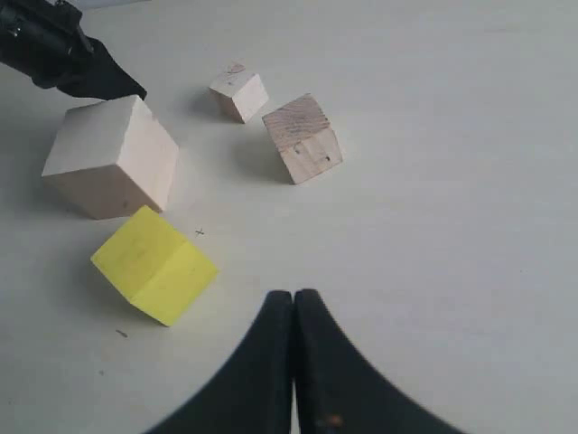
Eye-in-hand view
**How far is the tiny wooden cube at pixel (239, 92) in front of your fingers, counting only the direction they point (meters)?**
0.356 m.

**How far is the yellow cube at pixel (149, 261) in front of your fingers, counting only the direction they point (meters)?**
0.192 m.

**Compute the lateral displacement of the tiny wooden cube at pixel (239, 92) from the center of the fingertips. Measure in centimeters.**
4.5 cm left.

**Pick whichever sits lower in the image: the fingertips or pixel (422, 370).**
Pixel (422, 370).

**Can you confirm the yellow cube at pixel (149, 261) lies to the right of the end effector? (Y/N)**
N.

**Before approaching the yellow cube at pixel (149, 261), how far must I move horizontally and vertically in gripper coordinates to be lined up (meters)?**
0.100 m left, 0.083 m down.

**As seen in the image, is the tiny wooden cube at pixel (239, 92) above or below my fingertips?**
Above.

